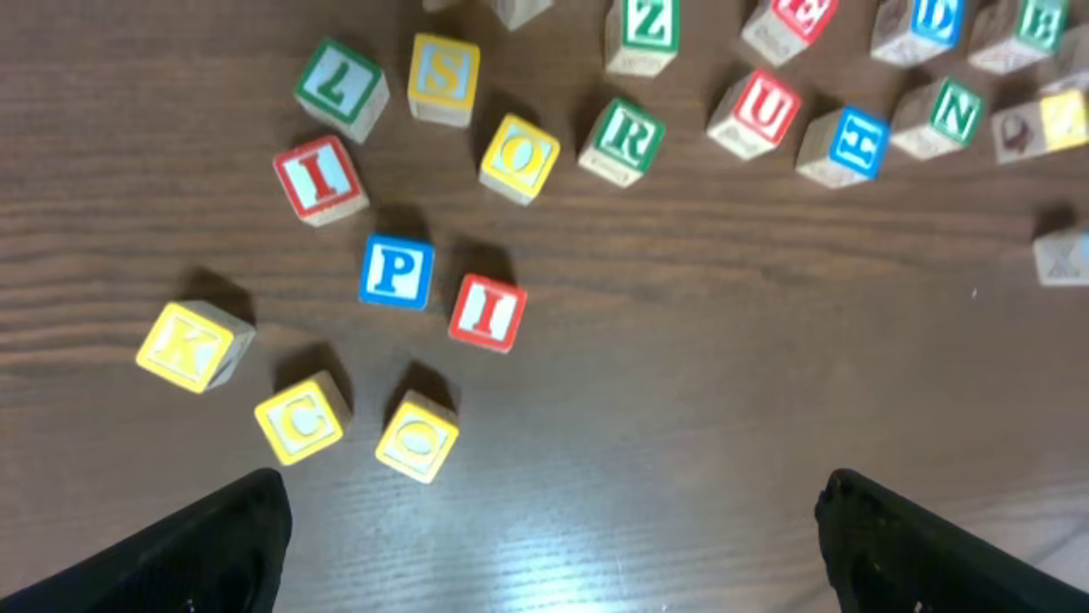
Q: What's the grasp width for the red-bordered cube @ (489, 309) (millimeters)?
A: 31
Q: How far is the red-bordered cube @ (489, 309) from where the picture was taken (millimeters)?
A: 259
